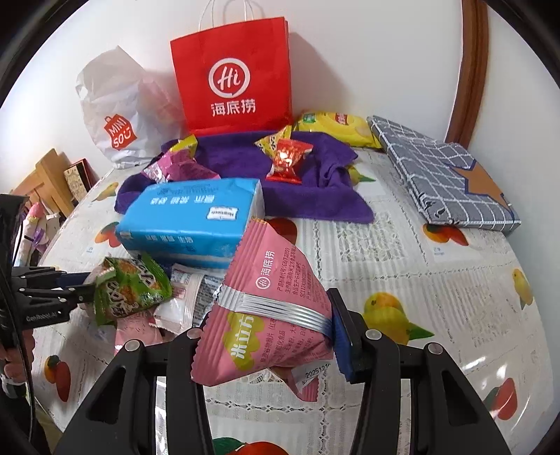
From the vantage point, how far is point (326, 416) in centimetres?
11.4

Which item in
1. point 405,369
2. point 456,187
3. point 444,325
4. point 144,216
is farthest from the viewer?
point 456,187

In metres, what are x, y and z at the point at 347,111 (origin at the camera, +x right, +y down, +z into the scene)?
(0.154, -0.309, 0.446)

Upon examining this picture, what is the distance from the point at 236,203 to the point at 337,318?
0.14m

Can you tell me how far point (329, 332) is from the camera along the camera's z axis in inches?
3.41

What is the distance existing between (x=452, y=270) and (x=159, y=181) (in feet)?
1.31

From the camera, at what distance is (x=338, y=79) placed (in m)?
0.39

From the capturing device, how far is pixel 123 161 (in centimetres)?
40.9

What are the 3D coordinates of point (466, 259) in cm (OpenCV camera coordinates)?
(22.9, 2.6, 19.9)

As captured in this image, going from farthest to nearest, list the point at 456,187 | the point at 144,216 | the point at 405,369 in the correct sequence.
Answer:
the point at 456,187
the point at 144,216
the point at 405,369

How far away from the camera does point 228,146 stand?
1.299ft

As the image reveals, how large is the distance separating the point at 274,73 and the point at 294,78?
122 mm

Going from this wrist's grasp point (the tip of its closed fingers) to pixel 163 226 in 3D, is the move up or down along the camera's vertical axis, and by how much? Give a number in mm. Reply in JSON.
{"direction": "up", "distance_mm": 47}

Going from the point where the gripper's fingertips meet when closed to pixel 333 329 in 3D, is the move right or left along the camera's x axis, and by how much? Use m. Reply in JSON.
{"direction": "right", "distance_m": 0.021}

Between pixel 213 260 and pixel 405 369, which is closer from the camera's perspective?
pixel 405 369

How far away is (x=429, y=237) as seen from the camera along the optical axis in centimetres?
22.5

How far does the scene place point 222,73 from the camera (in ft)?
1.00

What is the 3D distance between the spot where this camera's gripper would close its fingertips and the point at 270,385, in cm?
7.3

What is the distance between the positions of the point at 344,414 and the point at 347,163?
0.34 meters

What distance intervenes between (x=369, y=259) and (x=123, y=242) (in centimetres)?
26.7

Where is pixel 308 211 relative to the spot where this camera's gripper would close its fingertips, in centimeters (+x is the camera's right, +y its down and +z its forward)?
(2.7, -6.8, 12.2)

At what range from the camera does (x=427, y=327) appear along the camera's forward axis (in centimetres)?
15.5

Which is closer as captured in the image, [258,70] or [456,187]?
[456,187]

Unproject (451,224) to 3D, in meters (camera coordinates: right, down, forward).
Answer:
(0.225, -0.018, 0.227)

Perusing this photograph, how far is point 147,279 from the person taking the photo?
15.8 cm

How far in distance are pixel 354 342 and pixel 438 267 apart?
19.4cm

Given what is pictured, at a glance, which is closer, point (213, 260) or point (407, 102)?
point (213, 260)
